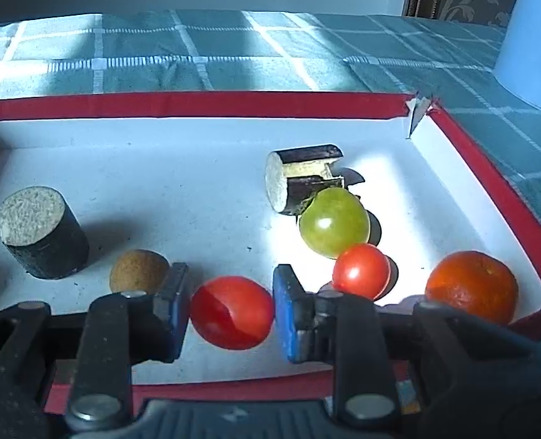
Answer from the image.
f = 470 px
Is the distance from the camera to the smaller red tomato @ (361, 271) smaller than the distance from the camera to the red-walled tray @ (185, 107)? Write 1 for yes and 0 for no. 1
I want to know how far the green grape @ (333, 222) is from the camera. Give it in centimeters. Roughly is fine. 21cm
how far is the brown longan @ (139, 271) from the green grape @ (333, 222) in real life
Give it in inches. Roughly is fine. 4in
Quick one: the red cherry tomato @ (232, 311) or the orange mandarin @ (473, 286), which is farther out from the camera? the orange mandarin
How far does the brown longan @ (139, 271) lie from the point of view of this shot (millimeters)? 179mm
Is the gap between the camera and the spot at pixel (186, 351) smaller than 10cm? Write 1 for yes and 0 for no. 0
